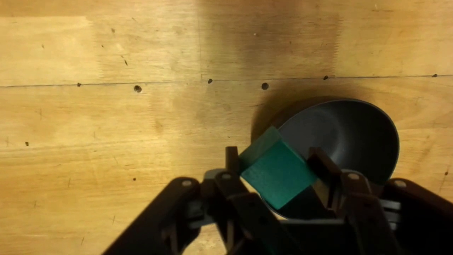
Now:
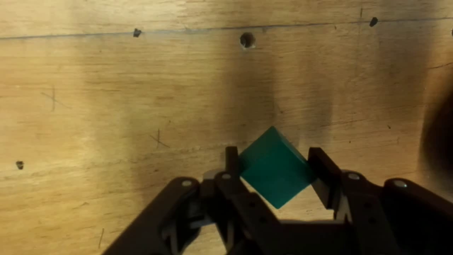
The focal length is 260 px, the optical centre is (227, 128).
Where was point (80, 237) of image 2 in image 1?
[58, 181]
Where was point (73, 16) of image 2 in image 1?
[47, 77]
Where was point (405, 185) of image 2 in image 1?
on the gripper
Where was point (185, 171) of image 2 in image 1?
[110, 153]
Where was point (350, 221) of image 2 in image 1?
on the gripper
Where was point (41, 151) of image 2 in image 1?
[36, 138]
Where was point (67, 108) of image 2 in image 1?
[47, 119]
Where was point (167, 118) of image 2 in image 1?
[98, 126]
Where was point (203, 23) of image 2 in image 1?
[112, 81]
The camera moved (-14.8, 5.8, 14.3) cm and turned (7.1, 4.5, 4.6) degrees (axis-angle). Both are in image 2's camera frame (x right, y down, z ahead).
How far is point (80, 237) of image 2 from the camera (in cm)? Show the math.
In image 1: (58, 181)
Lens distortion: small
With the camera's turn undone = (58, 181) rotated by (-7.1, -4.5, -4.6) degrees = (27, 236)
Disparity in x = 27 − 80 = -53 px
Pixels from centre = 27 − 227 = -200 px
Depth = (focal length × move right − pixels from centre × move ahead) / disparity = (260 × (-14.8) − (-200) × 14.3) / (-53) = (-3848 − (-2860)) / (-53) = -988 / (-53) = 18.6 cm
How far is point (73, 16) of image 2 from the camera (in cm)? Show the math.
In image 1: (47, 77)
Lens distortion: small
With the camera's turn undone = (47, 77) rotated by (-7.1, -4.5, -4.6) degrees = (15, 124)
Disparity in y = 124 − 16 = 108 px
Pixels from centre = 124 − 128 = -4 px
Depth = (focal length × move down − pixels from centre × move ahead) / disparity = (260 × 5.8 − (-4) × 14.3) / 108 = (1508 − (-57.2)) / 108 = 1565.2 / 108 = 14.5 cm
